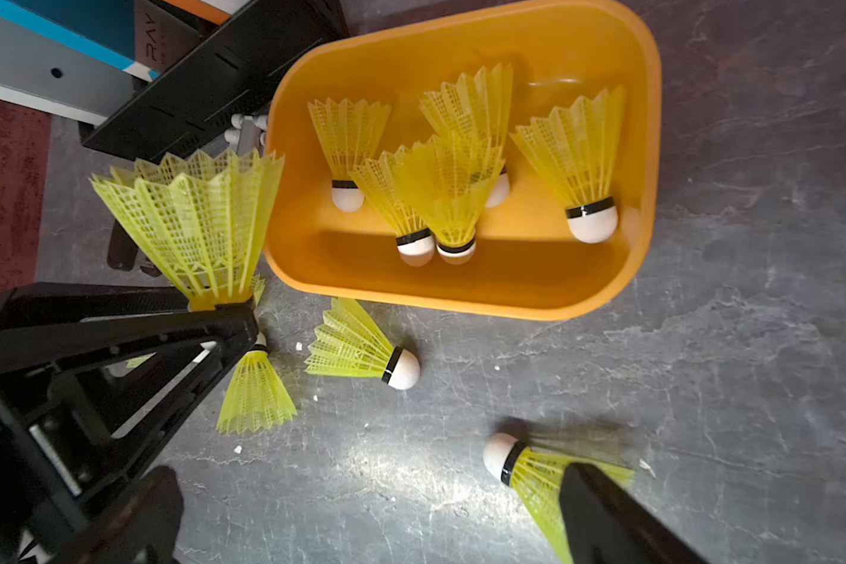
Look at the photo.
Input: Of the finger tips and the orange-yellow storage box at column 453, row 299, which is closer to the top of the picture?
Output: The orange-yellow storage box at column 453, row 299.
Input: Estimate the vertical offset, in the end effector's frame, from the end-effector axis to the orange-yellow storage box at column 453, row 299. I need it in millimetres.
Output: Down by 35 mm.
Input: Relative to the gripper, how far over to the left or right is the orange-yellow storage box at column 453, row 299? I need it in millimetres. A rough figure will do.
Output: Right by 48 mm.
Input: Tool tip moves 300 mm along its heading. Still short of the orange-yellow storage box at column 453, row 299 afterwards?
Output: Nope.
